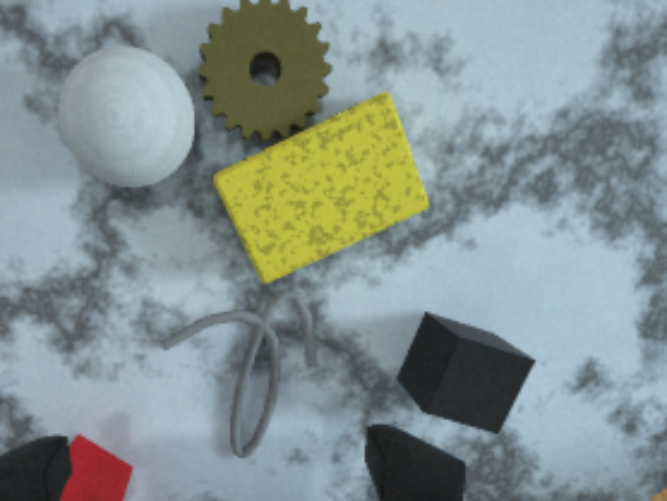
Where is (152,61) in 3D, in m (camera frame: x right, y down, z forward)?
(-0.073, -0.074, 0.195)

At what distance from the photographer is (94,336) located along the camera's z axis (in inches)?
9.75

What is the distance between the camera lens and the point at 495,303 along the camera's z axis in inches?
11.54

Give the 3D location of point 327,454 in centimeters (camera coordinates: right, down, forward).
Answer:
(-0.5, 12.3, 28.9)

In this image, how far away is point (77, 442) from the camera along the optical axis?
0.813 ft

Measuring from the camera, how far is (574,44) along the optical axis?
0.28m

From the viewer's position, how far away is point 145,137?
0.19m

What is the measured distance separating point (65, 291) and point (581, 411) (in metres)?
0.31

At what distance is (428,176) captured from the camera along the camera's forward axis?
0.892ft

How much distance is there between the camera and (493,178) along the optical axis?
0.28 meters

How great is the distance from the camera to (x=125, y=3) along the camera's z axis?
0.743 feet

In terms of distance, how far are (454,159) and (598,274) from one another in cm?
10.7
